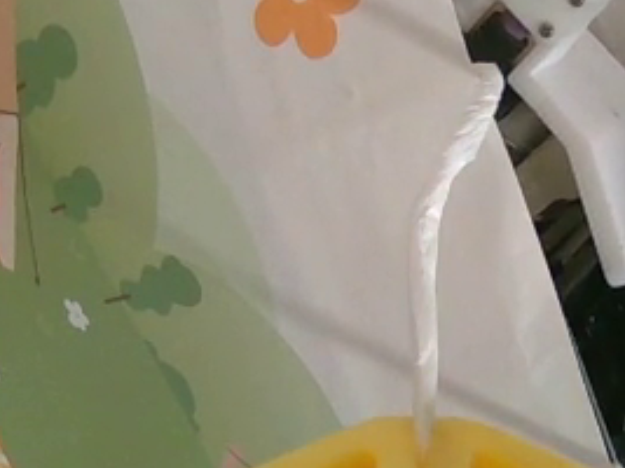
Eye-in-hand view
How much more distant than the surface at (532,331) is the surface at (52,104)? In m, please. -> About 0.050 metres
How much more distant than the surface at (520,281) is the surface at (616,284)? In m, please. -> About 0.039 metres
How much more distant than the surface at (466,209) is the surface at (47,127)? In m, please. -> About 0.045 metres
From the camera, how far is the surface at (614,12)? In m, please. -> About 0.264 metres
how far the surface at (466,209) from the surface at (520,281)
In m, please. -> About 0.017 metres
